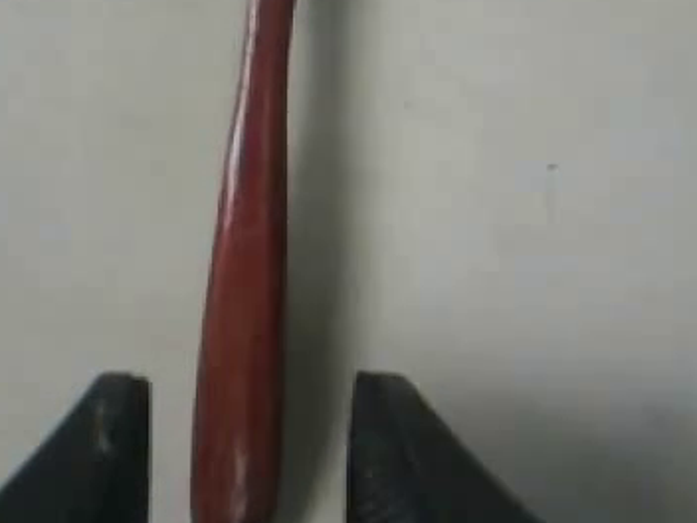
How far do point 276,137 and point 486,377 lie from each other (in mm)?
56

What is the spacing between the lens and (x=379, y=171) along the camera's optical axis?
167mm

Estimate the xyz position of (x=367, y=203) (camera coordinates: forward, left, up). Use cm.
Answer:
(16.8, -0.3, 1.0)

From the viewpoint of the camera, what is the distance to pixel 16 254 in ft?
0.539

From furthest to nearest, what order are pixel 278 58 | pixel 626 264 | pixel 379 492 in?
pixel 626 264, pixel 278 58, pixel 379 492

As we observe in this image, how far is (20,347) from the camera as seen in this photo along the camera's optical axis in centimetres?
16.6

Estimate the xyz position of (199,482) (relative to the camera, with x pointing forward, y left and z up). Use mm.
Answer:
(162, 25, -36)

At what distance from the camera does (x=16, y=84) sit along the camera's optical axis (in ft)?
0.528

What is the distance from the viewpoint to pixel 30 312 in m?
0.166

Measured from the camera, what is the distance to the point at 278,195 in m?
0.155

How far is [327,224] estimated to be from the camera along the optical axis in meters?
0.167

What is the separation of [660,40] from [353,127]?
0.175 ft

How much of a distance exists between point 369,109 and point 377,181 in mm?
12

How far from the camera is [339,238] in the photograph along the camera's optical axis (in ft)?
0.550

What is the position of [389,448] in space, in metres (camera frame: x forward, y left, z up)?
(0.099, -0.004, -0.018)

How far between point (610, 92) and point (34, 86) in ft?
0.321

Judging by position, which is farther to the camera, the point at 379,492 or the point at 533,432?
the point at 533,432

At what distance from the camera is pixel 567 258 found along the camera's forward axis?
0.171 m

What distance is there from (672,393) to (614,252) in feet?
0.085

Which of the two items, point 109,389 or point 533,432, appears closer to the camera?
point 109,389

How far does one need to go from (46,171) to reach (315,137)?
0.153ft

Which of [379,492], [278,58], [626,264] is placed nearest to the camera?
[379,492]
